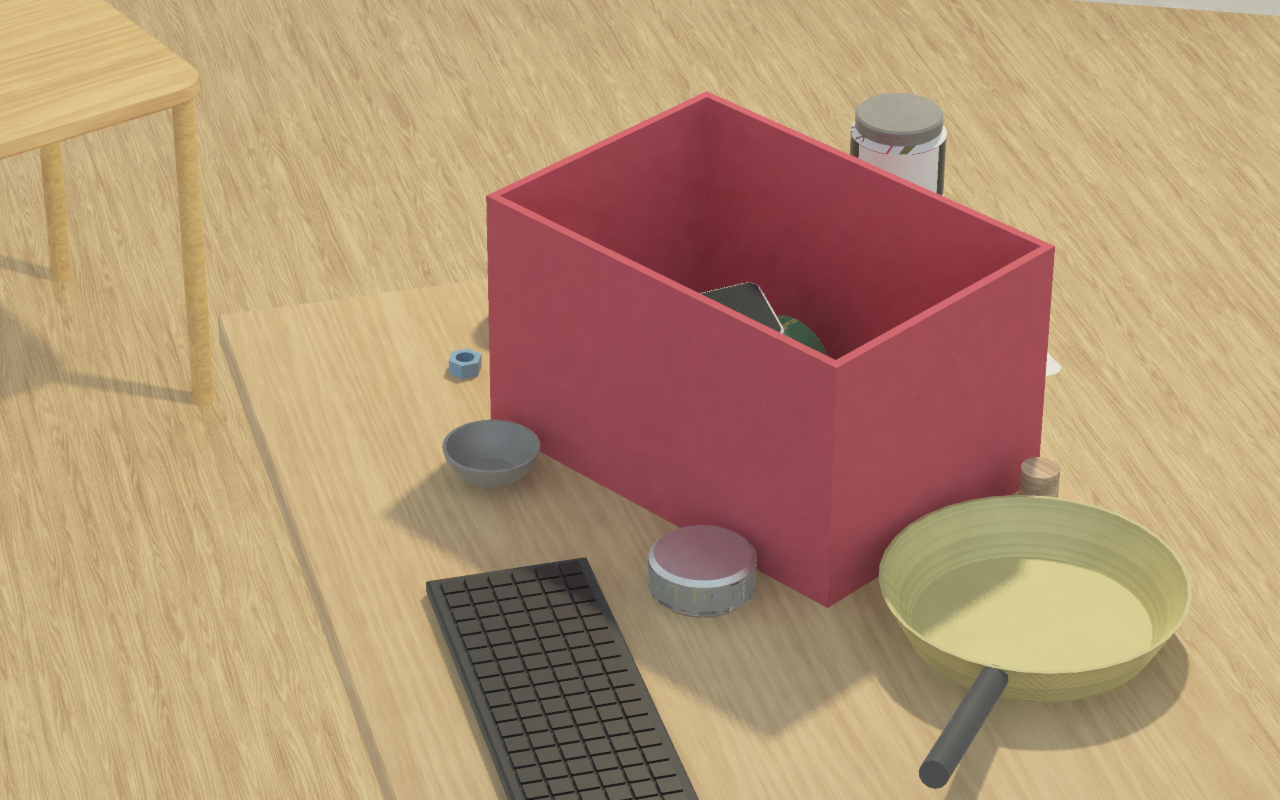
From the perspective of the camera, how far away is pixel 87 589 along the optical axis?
14.233 ft

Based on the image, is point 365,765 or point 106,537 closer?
point 365,765

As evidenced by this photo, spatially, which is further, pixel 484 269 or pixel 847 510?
pixel 484 269

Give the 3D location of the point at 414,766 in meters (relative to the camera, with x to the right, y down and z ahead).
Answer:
(-0.166, 0.269, 2.712)

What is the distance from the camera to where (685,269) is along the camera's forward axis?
321.1 cm

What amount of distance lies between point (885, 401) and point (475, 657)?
1.213 ft

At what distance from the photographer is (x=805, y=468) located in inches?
111.75

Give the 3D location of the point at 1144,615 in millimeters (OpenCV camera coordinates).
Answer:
(392, 168, 2871)

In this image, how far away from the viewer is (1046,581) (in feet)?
9.547

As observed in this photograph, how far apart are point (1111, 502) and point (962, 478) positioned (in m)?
1.581

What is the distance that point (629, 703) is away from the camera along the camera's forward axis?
2750 mm

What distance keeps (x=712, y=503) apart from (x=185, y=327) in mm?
2028

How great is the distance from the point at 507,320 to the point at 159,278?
6.546 ft

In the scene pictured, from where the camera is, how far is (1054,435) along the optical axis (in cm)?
463.3

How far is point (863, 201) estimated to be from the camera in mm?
3053

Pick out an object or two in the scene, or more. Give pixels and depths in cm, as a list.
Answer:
- can (702, 571): 286.5 cm
- keyboard (556, 686): 276.8 cm

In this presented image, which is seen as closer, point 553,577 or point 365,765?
point 553,577

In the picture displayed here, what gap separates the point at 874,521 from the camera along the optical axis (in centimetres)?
288.6
